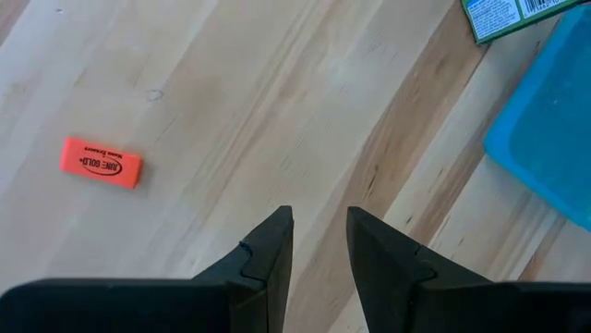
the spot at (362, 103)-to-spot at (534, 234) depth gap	33 mm
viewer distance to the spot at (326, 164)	218 mm
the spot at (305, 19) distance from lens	207 mm
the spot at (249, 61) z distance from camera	203 mm
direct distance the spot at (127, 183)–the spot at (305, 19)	162 mm
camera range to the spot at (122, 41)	190 mm
